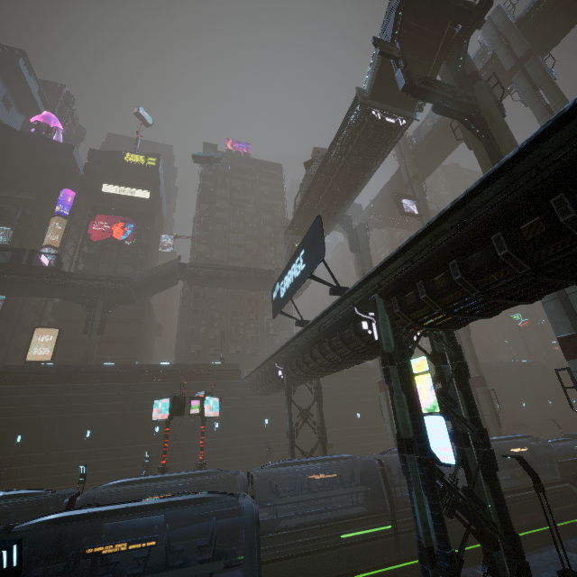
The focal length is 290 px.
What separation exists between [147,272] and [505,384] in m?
56.7

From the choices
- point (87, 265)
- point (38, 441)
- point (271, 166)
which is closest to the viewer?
point (38, 441)

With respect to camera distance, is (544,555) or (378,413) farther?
(378,413)

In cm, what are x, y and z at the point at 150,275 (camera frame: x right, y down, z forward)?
(-1793, -169, 3738)

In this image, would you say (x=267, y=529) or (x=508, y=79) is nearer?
(x=267, y=529)

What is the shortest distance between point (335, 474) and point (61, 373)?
29117 mm

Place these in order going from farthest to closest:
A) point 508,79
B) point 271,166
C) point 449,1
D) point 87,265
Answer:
1. point 271,166
2. point 87,265
3. point 508,79
4. point 449,1

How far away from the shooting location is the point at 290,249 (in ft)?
130

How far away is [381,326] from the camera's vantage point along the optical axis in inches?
463

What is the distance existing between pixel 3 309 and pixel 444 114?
178 feet

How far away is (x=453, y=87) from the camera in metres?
18.6

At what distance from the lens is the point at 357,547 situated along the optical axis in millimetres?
15648

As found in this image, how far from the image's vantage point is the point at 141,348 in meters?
43.4

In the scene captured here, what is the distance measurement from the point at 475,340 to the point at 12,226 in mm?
86477

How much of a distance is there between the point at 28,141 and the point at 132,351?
42.1 meters

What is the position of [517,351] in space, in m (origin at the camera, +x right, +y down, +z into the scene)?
(53.14, 14.51, 66.81)

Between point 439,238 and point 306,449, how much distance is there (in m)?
32.2

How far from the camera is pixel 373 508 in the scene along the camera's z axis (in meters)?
18.1

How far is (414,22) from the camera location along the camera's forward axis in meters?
20.1

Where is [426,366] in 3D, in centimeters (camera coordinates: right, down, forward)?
(455, 256, 948)

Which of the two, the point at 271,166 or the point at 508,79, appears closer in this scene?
the point at 508,79

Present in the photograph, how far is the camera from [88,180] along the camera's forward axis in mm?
50625

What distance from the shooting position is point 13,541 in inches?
213
